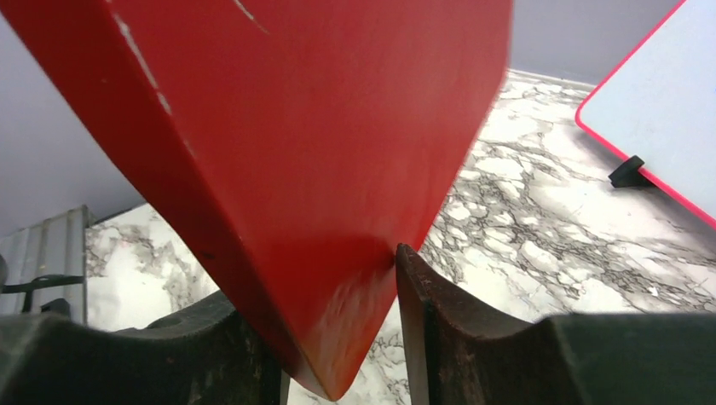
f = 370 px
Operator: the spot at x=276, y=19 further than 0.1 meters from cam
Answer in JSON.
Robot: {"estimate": false}
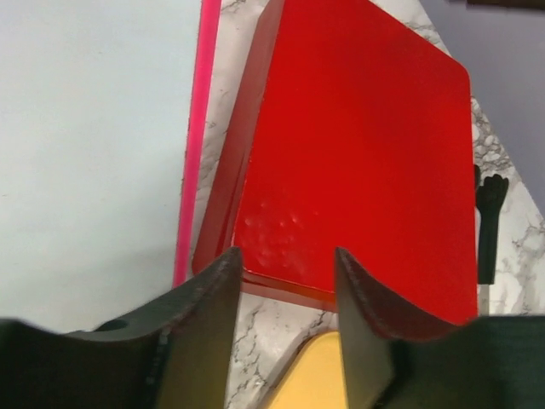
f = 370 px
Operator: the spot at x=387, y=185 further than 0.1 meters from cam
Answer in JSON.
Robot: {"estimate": true}
